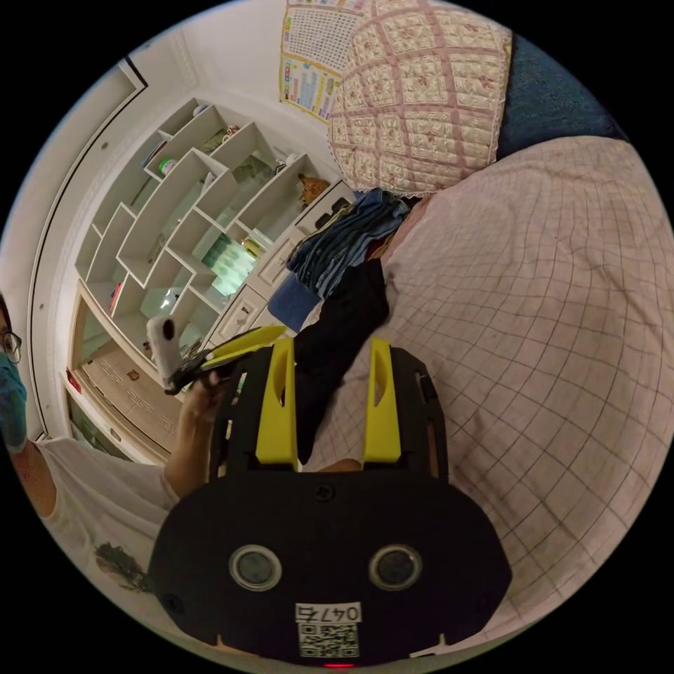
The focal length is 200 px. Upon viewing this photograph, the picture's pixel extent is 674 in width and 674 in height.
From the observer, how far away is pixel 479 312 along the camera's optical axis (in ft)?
0.577

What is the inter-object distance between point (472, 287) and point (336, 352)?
24.0 cm

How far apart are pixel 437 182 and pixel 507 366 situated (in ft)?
2.299

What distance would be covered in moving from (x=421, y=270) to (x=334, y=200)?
1499 mm

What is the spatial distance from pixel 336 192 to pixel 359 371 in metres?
1.696

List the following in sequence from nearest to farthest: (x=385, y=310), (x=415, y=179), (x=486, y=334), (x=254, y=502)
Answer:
(x=254, y=502)
(x=486, y=334)
(x=385, y=310)
(x=415, y=179)

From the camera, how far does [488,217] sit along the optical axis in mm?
245

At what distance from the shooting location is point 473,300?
0.192 m

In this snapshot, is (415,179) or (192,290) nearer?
(415,179)

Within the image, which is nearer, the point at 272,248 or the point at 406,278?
the point at 406,278

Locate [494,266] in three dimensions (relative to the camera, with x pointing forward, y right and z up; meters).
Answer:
(0.187, 0.189, 0.094)

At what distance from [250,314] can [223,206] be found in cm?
122.1

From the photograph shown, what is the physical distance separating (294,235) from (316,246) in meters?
0.851

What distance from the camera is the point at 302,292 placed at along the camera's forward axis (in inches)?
44.52

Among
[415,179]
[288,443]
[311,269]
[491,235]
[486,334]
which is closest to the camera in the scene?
[288,443]

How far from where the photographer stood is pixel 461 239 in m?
0.286

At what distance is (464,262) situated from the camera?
0.246 m

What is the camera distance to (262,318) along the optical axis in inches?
61.11

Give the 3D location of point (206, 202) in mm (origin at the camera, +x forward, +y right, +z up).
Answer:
(1248, -1188, 1245)

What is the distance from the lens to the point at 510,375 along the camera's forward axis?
0.112m

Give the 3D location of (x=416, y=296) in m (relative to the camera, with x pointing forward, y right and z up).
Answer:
(0.308, 0.127, 0.077)

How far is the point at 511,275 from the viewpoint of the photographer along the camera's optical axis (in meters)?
0.158
